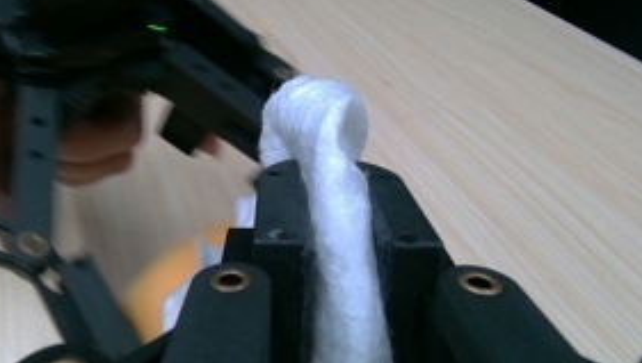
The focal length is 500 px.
How far does the spot at pixel (352, 348) sit from the wipe at (325, 174)? A rough figure will do. Tell me briefly. Answer: Around 31 mm, point to point.
Say the depth of the wipe at (325, 174). A rough figure will do. Answer in a sentence. Answer: The depth is 93 mm.
What's the camera depth reading for the spot at pixel (341, 355)? A rough figure will do. Tell me briefly. Answer: Close to 79 mm.
So which is further, the spot at pixel (448, 288) or the spot at pixel (99, 131)? Tell me briefly. Answer: The spot at pixel (99, 131).
Roughly how far is the spot at pixel (163, 106) from the spot at pixel (528, 138) in the actual scene? A rough figure will do. Tell me briefly. Answer: Roughly 265 mm in a straight line.
